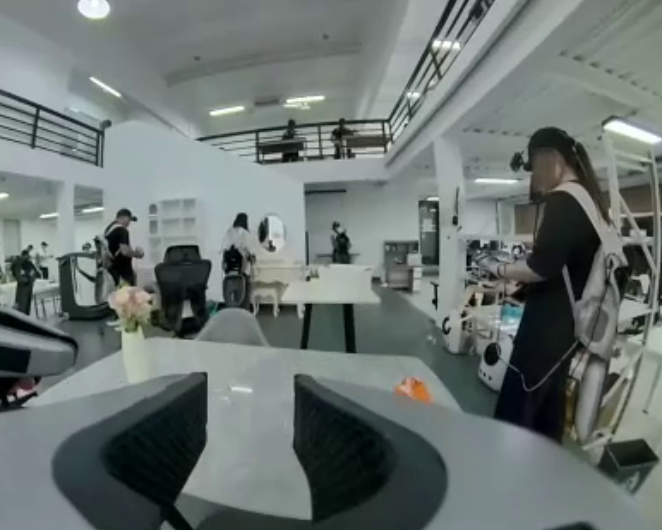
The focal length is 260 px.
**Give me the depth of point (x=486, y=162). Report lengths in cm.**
494.9 centimetres

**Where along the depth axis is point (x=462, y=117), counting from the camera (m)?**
2.438 metres

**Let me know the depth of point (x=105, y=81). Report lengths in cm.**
353.6 centimetres

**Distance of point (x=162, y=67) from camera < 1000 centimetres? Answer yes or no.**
Yes

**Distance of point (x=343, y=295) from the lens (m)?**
1.873 metres

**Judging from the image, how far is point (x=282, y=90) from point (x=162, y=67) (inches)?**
137.7 inches

